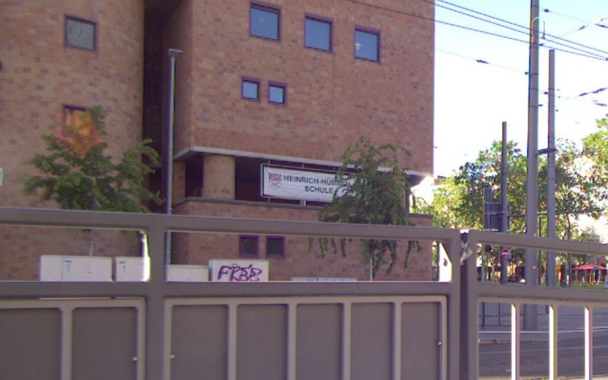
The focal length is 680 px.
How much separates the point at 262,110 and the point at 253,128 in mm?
891

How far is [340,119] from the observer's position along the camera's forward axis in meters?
33.2

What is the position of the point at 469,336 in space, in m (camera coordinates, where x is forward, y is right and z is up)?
(13.22, 3.31, -2.82)

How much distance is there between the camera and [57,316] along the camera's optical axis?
43.3 feet

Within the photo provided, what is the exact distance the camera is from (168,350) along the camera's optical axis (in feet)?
36.2

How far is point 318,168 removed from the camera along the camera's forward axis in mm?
32684

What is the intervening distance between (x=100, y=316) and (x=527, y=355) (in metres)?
7.87

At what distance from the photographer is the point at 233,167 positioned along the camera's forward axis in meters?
36.3

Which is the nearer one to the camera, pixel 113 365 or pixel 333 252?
pixel 113 365

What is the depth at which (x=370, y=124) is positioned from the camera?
33.8 meters

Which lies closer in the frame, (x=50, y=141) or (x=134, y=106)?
(x=50, y=141)

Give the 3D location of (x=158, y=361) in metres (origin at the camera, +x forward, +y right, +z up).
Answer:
(10.52, -2.11, -2.46)

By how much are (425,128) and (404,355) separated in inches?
985

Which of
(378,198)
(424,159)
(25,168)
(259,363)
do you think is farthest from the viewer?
(424,159)

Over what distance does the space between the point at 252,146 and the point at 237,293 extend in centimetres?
1750

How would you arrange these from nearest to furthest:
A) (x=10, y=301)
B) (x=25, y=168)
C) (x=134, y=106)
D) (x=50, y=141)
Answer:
(x=10, y=301) < (x=50, y=141) < (x=25, y=168) < (x=134, y=106)

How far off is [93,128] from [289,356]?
14.8m

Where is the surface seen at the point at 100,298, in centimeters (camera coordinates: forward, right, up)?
(1345, -368, -197)

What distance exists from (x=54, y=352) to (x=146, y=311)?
127 inches

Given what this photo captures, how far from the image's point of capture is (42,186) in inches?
939

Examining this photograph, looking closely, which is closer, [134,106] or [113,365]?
[113,365]

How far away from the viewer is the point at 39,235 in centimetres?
2793

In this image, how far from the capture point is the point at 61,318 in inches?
521
